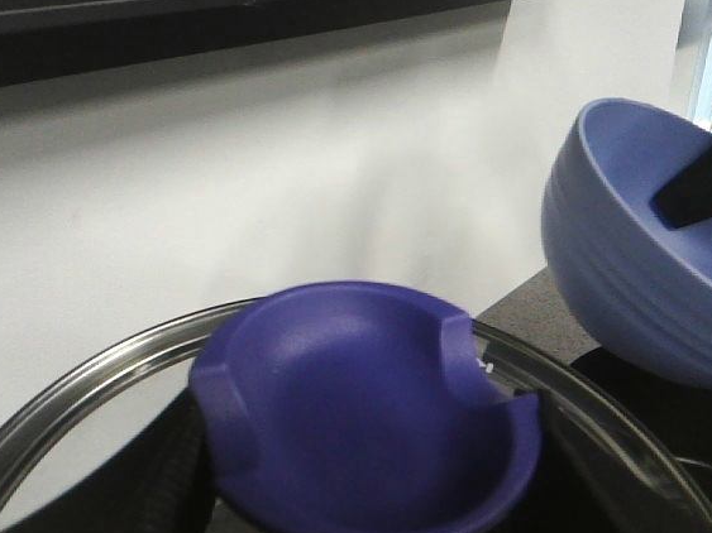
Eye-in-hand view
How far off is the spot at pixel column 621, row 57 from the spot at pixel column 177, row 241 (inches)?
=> 21 inches.
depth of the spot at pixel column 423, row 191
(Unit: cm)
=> 48 centimeters.
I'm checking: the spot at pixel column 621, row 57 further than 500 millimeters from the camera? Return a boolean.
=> True
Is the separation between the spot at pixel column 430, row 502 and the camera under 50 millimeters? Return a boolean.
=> False
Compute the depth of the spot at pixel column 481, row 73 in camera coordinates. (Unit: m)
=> 0.48 meters.
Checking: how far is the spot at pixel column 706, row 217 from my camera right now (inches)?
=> 12 inches.
